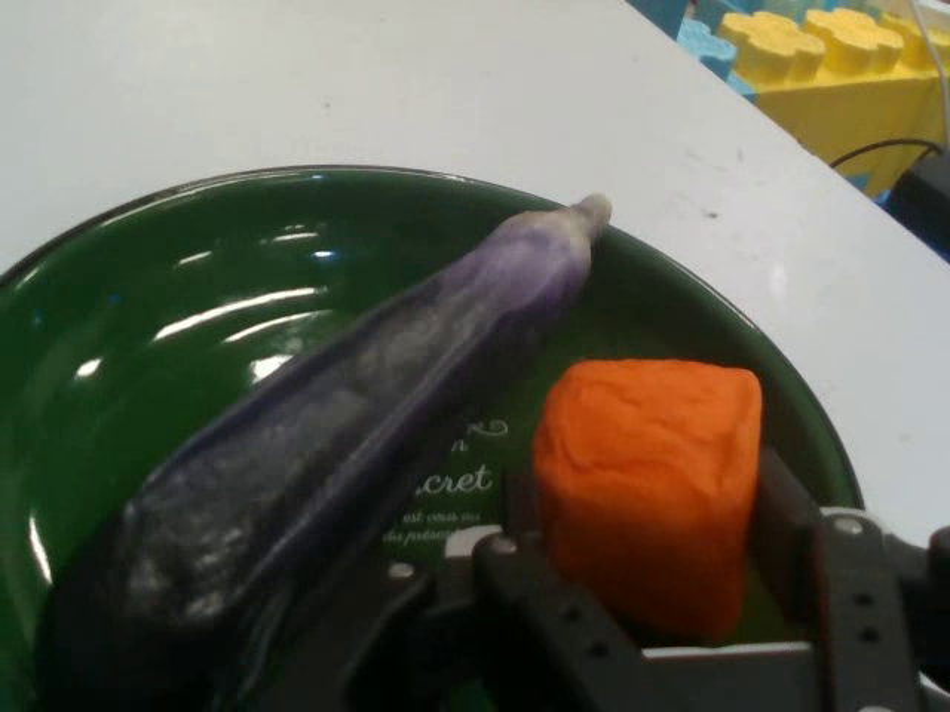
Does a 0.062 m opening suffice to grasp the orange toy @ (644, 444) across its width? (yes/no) yes
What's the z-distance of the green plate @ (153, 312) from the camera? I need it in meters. 0.255 m
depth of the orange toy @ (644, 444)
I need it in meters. 0.167 m
